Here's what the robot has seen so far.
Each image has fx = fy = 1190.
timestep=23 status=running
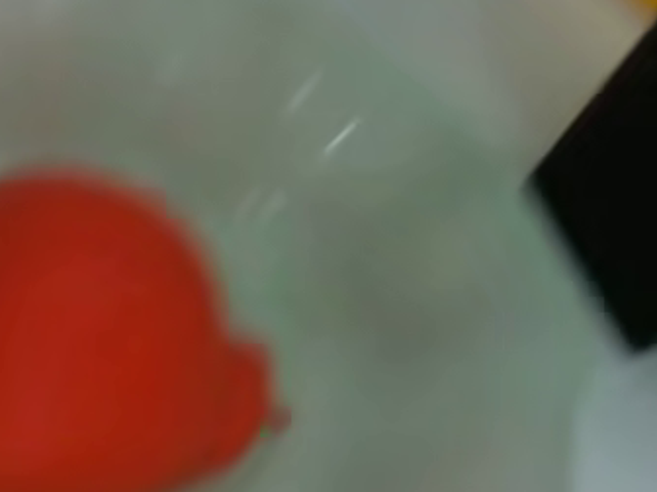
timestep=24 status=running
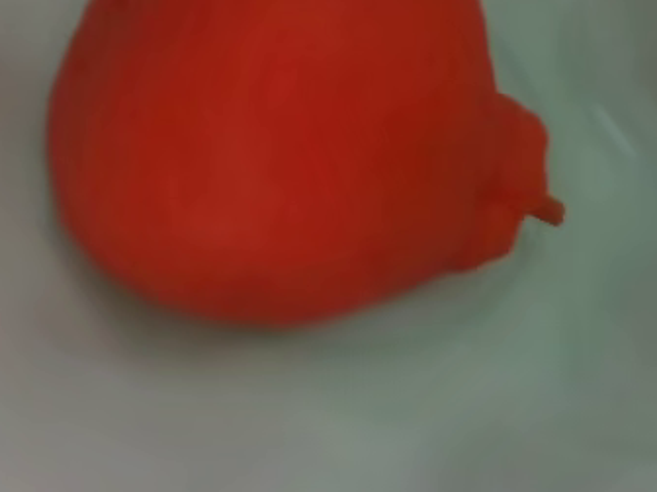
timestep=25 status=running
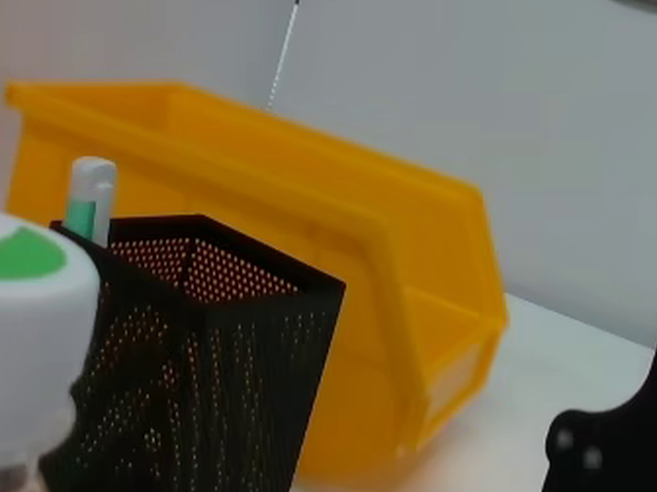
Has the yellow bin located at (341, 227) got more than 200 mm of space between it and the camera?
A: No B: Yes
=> B
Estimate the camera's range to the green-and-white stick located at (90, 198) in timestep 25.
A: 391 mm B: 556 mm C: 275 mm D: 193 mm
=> A
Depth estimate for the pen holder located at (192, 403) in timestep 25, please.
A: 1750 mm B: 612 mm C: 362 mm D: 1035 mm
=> C
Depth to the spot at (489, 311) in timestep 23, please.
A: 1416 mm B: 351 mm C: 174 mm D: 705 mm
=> B
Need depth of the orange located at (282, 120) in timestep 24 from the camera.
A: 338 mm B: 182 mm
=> B
